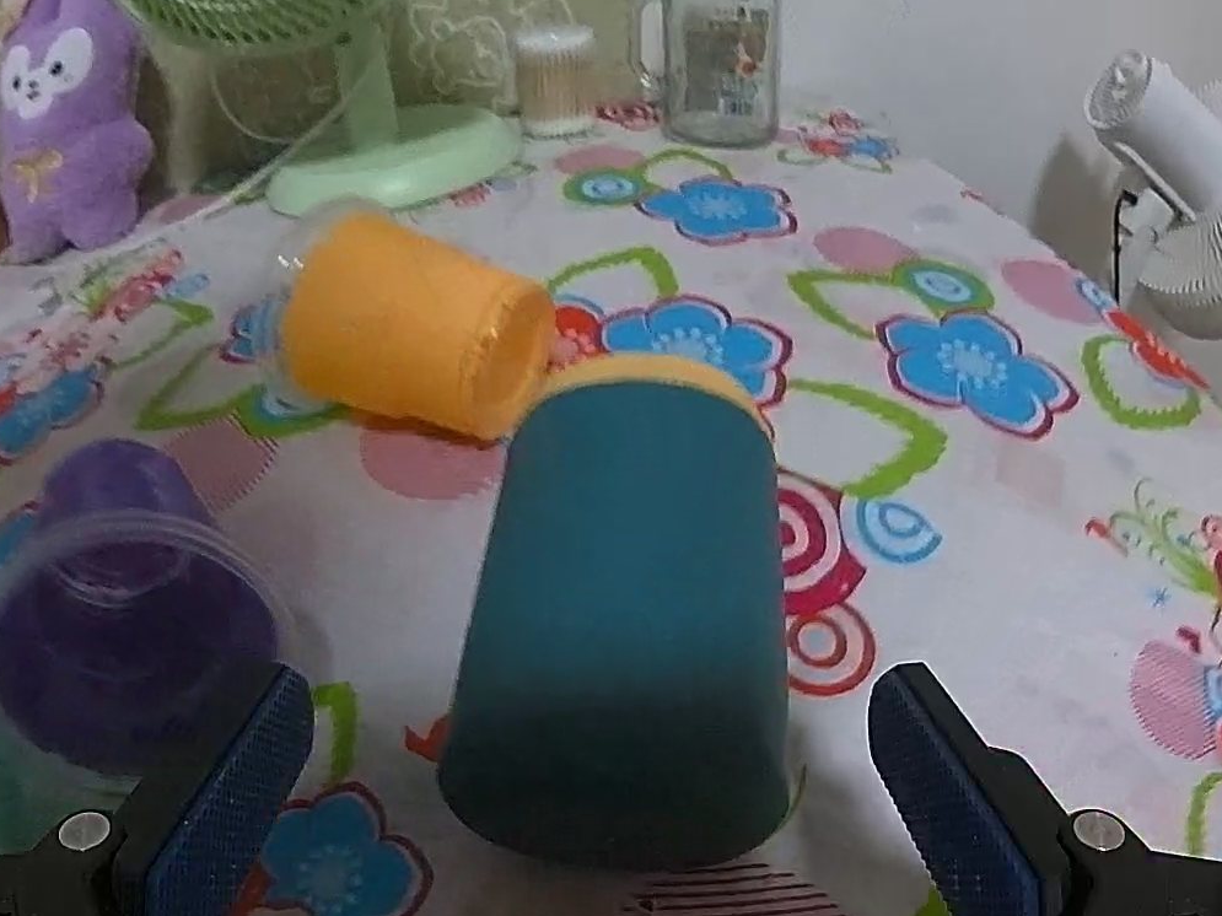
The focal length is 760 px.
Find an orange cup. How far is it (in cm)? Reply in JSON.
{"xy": [393, 327], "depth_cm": 21.6}
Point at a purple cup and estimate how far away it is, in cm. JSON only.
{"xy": [113, 625], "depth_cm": 14.1}
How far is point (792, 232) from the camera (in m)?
0.355
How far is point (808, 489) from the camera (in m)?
0.221
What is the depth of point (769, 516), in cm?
16.0
